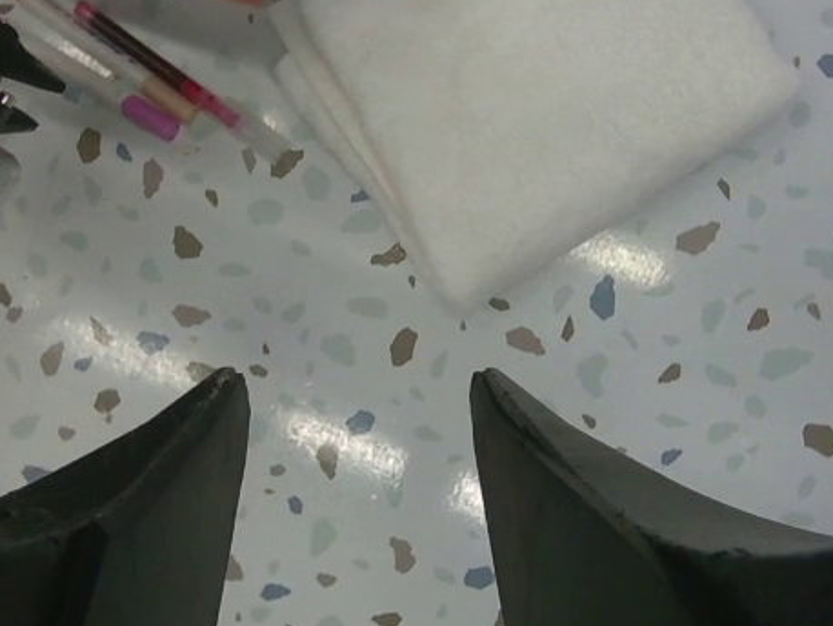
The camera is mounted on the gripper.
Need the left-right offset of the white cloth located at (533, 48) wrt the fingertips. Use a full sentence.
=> The lateral offset of the white cloth from the gripper fingertips is 7.9 cm to the right.
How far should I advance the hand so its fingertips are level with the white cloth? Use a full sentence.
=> Counting only the direction the gripper points, the white cloth is ahead of the jaw tips by 21.4 cm.
